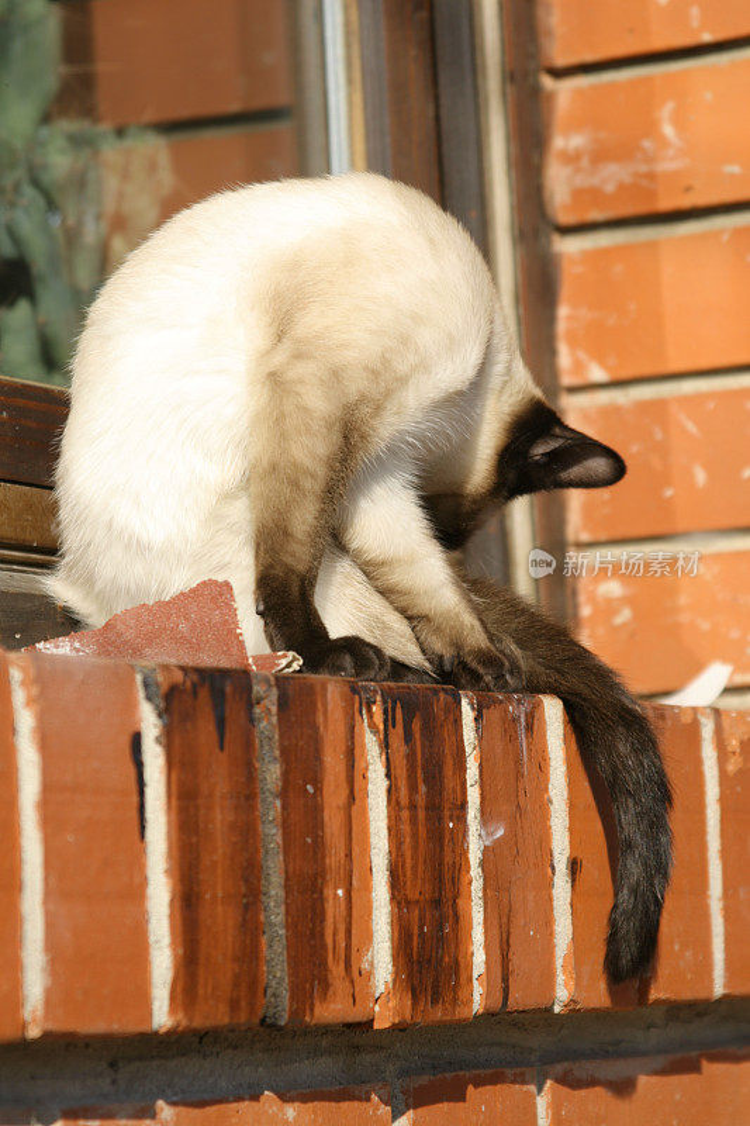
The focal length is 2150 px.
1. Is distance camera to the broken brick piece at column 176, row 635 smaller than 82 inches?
Yes
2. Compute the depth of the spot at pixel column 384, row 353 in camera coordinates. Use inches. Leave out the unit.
52.3
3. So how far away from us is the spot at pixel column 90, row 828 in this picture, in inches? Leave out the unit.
35.3
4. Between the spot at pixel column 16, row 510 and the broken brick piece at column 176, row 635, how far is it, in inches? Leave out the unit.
12.9
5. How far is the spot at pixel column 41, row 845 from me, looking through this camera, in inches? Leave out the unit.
34.6
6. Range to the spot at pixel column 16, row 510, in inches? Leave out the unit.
54.4
